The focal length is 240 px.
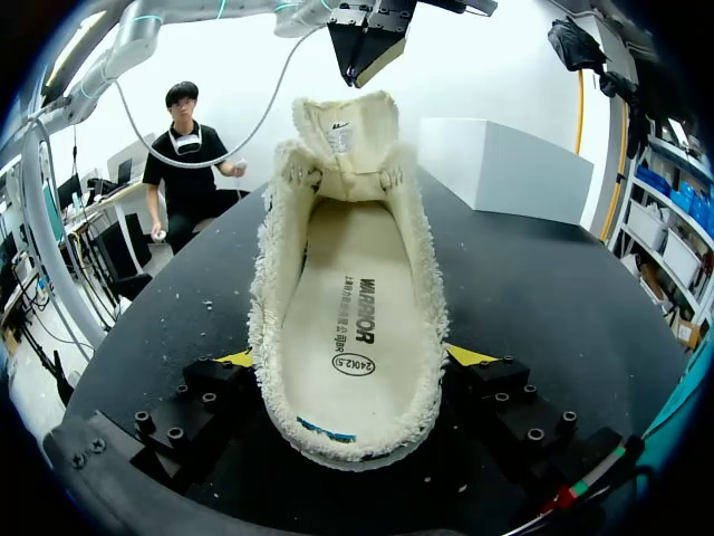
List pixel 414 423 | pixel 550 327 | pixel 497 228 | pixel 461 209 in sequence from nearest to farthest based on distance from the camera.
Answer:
pixel 414 423
pixel 550 327
pixel 497 228
pixel 461 209

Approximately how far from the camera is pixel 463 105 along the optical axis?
1.123 metres

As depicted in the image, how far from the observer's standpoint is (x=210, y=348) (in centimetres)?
12.0

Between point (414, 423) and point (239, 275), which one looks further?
point (239, 275)

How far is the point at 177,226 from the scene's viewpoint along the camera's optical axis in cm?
94.3

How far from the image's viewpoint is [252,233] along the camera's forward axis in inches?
9.82

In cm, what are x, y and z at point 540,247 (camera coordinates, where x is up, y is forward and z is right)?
(2.2, 23.7, 23.9)

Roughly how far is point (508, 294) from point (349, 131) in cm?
18.3

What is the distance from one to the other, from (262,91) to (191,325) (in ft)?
5.627

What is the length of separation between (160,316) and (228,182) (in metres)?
1.773

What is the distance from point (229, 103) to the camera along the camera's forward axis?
1.216 m

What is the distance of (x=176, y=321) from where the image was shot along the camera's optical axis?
5.32 inches

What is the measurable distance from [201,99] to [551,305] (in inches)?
82.74

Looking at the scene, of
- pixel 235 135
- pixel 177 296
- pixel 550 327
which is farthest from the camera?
pixel 235 135

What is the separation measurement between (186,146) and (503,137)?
1.339 m

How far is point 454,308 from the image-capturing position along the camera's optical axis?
15.5 cm

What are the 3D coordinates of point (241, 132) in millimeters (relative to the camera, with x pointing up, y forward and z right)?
(963, 1373, -840)

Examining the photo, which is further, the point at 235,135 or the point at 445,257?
the point at 235,135

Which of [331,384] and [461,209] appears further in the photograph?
[461,209]

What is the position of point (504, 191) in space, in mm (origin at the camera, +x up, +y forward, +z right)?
(115, 306, 233)

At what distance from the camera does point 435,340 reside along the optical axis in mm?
76

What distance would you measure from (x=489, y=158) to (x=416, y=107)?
1.229 meters

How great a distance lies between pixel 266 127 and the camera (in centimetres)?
137.7
